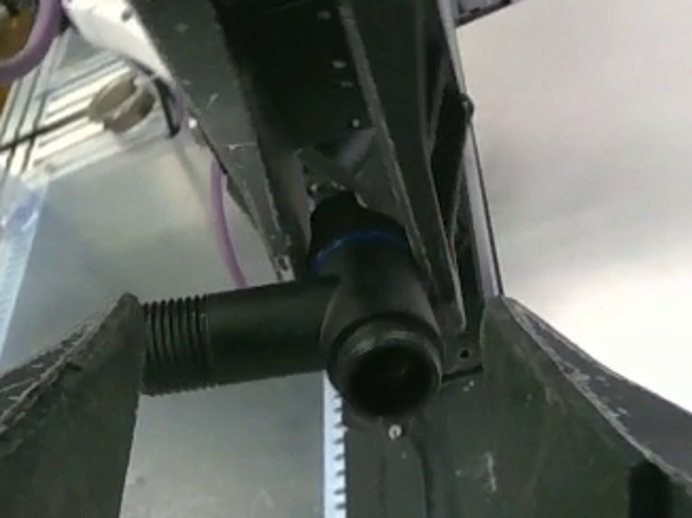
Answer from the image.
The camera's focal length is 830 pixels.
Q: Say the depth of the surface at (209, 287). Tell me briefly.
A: Its depth is about 68.0 cm.
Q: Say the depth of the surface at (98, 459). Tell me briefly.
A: Its depth is about 11.8 cm.
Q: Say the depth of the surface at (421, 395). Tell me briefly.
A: Its depth is about 16.2 cm.
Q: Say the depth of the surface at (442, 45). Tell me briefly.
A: Its depth is about 22.3 cm.
